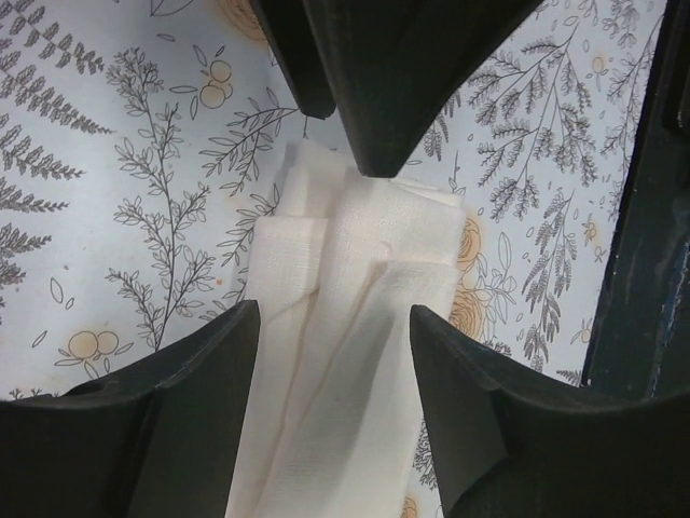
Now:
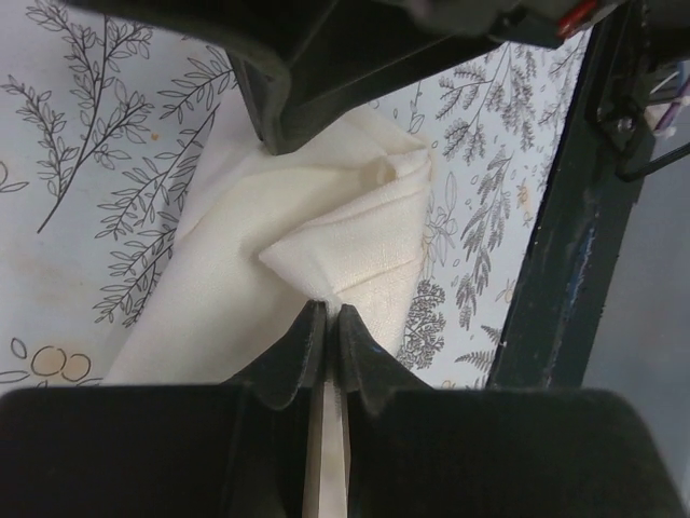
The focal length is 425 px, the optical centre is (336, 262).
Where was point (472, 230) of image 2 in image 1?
[534, 281]
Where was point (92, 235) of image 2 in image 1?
hidden
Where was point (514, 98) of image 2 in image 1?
[567, 137]
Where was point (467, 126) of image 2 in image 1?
[514, 183]
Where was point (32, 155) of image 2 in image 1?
[133, 322]
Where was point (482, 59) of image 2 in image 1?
[524, 111]
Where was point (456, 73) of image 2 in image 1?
[495, 135]
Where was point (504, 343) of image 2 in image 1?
[587, 382]
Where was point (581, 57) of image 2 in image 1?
[649, 65]
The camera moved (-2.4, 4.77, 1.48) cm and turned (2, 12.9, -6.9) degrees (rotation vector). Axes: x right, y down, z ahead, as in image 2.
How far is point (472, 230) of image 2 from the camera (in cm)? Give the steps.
Match in image 1: (534, 281)
Lens distortion: small
Corrected for the turn = (534, 281) rotated by (-2, -12.9, 6.9) degrees = (423, 311)
Disparity in y = 311 - 230 = 81 px
Pixels from centre = 311 - 262 = 49 px
Depth = (focal length * move down - pixels from centre * move ahead) / disparity = (425 * 4.77 - 49 * 1.48) / 81 = (2027.25 - 72.52) / 81 = 1954.73 / 81 = 24.1 cm
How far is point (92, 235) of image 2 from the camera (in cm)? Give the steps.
Match in image 1: hidden, so can't triangulate
Estimated depth ~ 13.4 cm
